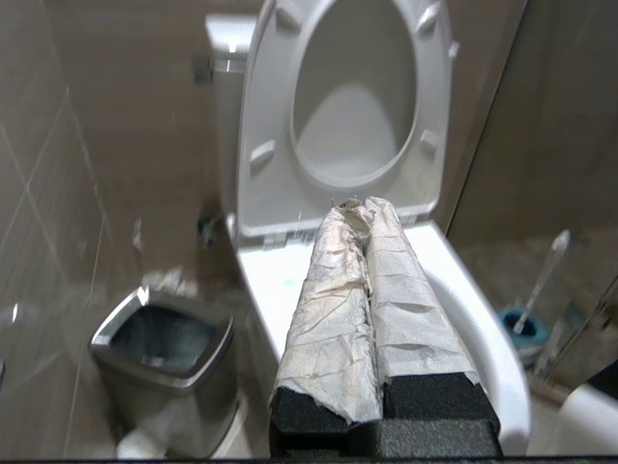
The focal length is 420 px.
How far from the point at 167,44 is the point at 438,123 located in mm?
548

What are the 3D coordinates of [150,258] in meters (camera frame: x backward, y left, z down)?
(-1.164, 0.439, 0.076)

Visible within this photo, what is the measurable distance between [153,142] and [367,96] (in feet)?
1.703

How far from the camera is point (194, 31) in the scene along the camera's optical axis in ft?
2.725

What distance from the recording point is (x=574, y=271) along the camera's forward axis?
2.824ft

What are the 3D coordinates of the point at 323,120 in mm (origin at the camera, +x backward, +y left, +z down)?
(-690, -25, -182)

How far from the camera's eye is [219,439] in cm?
89.6

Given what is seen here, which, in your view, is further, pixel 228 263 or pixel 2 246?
pixel 228 263

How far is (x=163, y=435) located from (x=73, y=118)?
2.168 feet

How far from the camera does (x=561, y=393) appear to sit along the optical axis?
0.973 meters

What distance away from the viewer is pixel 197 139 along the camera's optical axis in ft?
3.226

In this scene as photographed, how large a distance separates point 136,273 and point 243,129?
719mm

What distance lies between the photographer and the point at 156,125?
0.929m

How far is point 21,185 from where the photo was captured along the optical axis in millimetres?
566

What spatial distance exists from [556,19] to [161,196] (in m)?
1.034

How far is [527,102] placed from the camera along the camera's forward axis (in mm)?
1105

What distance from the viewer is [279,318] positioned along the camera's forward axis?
0.651 metres

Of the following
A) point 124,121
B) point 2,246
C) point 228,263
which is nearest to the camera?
point 2,246

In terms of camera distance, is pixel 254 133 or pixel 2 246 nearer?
pixel 2 246

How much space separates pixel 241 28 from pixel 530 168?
3.157 feet

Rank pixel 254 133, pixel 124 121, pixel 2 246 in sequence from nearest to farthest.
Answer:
1. pixel 2 246
2. pixel 254 133
3. pixel 124 121

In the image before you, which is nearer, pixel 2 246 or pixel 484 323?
pixel 2 246

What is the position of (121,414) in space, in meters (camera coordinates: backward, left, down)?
(-0.813, 0.367, 0.359)
